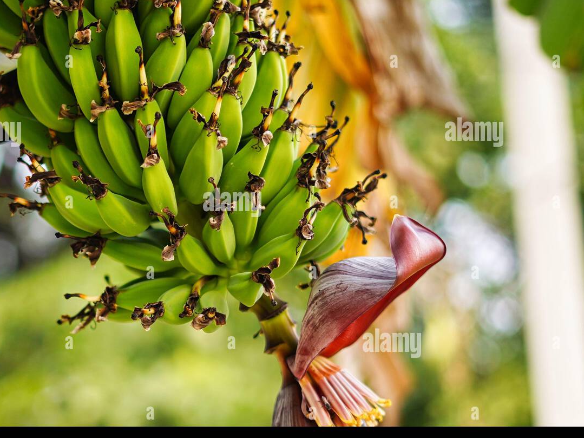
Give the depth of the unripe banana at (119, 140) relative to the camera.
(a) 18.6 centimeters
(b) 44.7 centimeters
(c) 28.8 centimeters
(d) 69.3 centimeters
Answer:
(d)
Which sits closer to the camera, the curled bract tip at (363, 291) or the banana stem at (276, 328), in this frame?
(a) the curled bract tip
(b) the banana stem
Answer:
(a)
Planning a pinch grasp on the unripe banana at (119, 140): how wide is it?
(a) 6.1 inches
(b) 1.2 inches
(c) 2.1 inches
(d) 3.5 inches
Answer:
(b)
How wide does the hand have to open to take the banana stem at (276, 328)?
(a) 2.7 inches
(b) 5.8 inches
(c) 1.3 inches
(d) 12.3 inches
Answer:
(c)
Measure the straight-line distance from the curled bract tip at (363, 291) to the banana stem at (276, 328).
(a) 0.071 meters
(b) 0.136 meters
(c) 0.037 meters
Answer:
(b)
